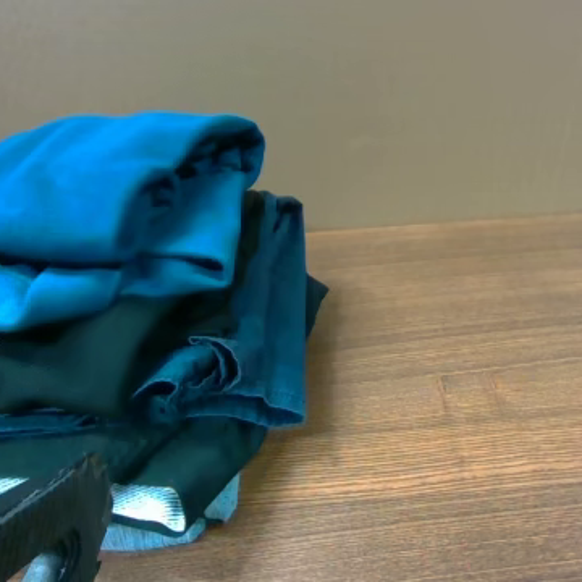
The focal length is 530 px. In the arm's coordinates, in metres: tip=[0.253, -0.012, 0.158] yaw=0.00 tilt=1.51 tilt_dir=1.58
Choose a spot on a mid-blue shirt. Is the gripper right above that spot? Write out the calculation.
Mid-blue shirt: pixel (62, 212)
Where the gripper would land: below the image
Gap right in the image ≈ -0.164 m
Gap up in the image ≈ 0.196 m
Image right, in the arm's axes = (cos(yaw), sin(yaw)) = (cos(0.00), sin(0.00)) = (1.000, 0.000)
Image up, in the arm's axes = (-sin(yaw), cos(yaw)) = (0.000, 1.000)
Move = gap right × image right + gap up × image up = -0.164 × (1.000, 0.000) + 0.196 × (0.000, 1.000) = (-0.164, 0.196) m
New position = tip + move = (0.253, -0.012) + (-0.164, 0.196) = (0.089, 0.184) m
Distance to move = √((-0.164)² + 0.196²) = 0.256 m
Lined up (within 0.02 m)? 0.256 ≥ 0.02, so no
